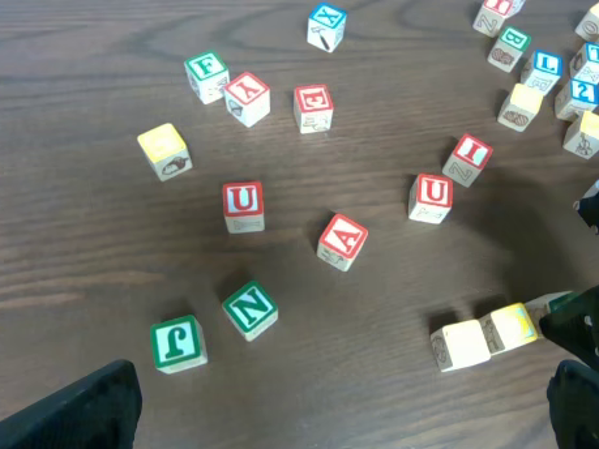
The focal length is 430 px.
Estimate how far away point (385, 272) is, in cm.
35.7
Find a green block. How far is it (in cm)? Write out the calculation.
Pixel: (249, 306)
Opposite edges: (237, 292), (265, 328)
Size in pixels = √((265 − 237)² + (328 − 292)²) = 46 px
Physical size ≈ 3.2 cm
Distance = focal length × physical size ÷ size in pixels = 430 × 3.2 ÷ 46 = 29.9 cm
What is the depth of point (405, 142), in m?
0.416
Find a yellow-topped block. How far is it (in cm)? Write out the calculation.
Pixel: (159, 141)
Opposite edges: (144, 151), (178, 134)
Size in pixels = √((178 − 144)² + (151 − 134)²) = 38 px
Physical size ≈ 3.0 cm
Distance = focal length × physical size ÷ size in pixels = 430 × 3.0 ÷ 38 = 33.9 cm
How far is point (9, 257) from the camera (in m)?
0.322
